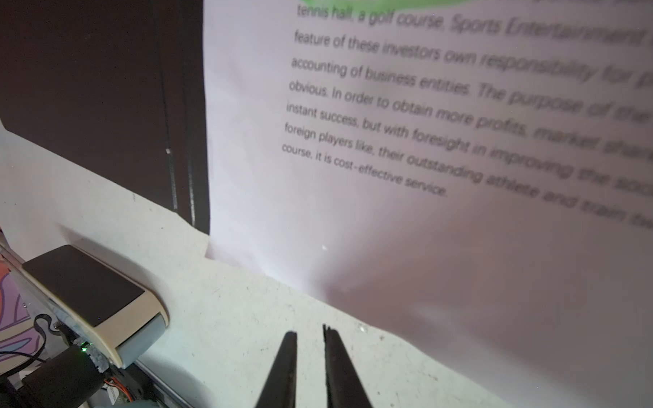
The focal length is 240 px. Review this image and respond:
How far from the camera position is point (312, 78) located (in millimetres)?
81

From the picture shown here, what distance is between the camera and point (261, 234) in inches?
4.46

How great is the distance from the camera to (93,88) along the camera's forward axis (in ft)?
0.43

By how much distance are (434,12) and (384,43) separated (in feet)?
0.04

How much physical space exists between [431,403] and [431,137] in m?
0.11

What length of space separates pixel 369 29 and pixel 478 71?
0.101 feet

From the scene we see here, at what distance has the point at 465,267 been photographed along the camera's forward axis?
3.32 inches

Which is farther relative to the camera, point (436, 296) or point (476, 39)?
point (436, 296)

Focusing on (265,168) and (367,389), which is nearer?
(265,168)

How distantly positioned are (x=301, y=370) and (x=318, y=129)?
129 millimetres

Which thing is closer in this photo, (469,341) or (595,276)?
(595,276)

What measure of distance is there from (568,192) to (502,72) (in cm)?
3.4

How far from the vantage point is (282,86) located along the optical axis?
85 millimetres

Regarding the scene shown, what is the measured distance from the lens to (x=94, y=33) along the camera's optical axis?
116mm

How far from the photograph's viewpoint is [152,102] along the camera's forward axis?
0.374 ft

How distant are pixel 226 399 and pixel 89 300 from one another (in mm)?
131

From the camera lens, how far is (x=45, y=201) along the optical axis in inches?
8.79

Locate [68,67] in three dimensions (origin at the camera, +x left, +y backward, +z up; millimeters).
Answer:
(153, -133, 76)

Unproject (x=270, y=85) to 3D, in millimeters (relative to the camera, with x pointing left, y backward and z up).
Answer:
(20, -87, 40)

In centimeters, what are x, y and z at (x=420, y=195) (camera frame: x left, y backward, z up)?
(-3.0, -8.2, 0.2)

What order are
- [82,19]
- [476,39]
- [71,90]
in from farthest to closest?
[71,90] → [82,19] → [476,39]

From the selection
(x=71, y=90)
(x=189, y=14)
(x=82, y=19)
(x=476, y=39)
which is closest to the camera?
(x=476, y=39)

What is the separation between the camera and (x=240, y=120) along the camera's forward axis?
95 millimetres
